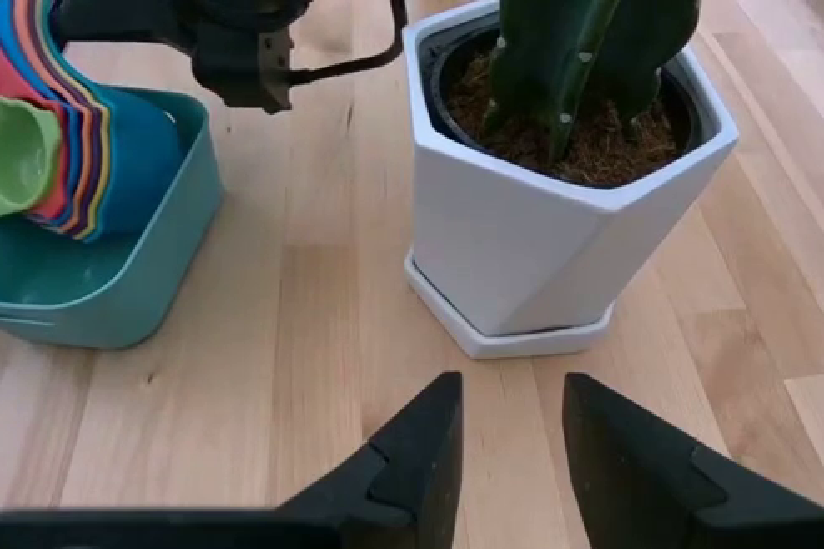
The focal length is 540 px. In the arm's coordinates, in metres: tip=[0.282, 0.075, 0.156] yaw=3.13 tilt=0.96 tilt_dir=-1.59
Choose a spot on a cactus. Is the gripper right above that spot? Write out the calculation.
Cactus: at (567, 67)
Where the gripper would land: (486, 544)
Offset right in the picture ≈ 0.023 m
Offset up in the picture ≈ 0.125 m
Picture right, in the arm's axes = (cos(yaw), sin(yaw)) = (cos(3.13), sin(3.13)) = (-1.000, 0.012)
Picture up, in the arm's axes = (-sin(yaw), cos(yaw)) = (-0.012, -1.000)
Move = offset right · picture right + offset up · picture up = 0.023 · (-1.000, 0.012) + 0.125 · (-0.012, -1.000) = (-0.025, -0.125) m
Goal = tip + move = (0.282, 0.075) + (-0.025, -0.125) = (0.257, -0.050) m
Length of the move = √((-0.025)² + (-0.125)²) = 0.127 m
Lined up (within 0.02 m)? 0.127 ≥ 0.02, so no
